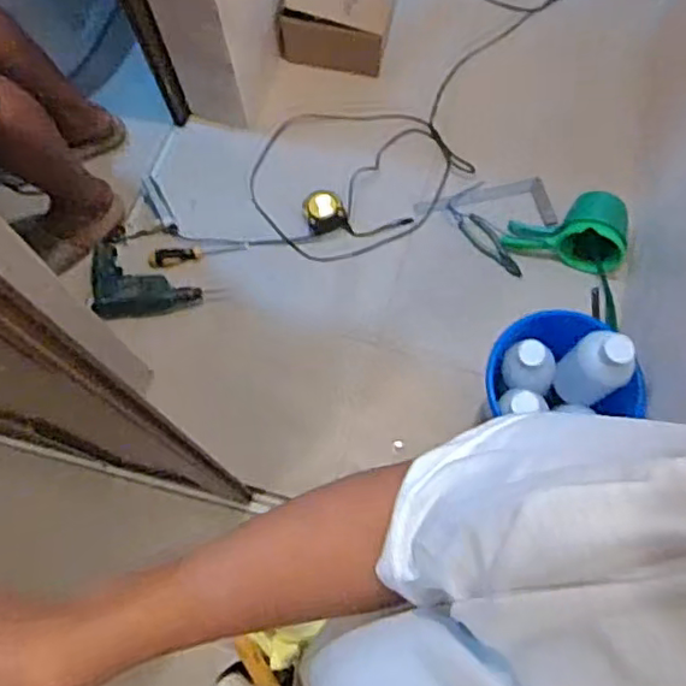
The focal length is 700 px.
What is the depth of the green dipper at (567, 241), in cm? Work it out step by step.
Endpoints: (502, 235), (628, 234)
Real size: about 27.1 cm
Apparent size = sqrt((628 - 502)^2 + (235 - 234)^2) = 126 px
Distance = focal length * real size / apparent size = 700 * 27.1 / 126 = 150.6 cm
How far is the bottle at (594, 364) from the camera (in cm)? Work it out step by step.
Endpoints: (555, 393), (632, 342)
Real size: about 15.3 cm
Apparent size = sqrt((632 - 555)^2 + (393 - 342)^2) = 92 px
Distance = focal length * real size / apparent size = 700 * 15.3 / 92 = 116.4 cm
